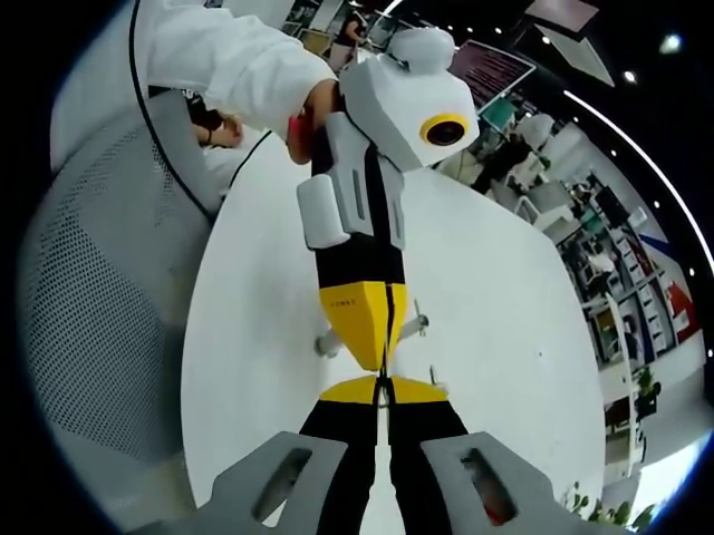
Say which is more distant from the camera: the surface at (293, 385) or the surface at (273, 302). The surface at (273, 302)
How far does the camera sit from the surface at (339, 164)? 10.0 cm
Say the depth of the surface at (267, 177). 30.0 cm
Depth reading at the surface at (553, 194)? 160.6 cm
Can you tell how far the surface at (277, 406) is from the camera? 17.4 cm
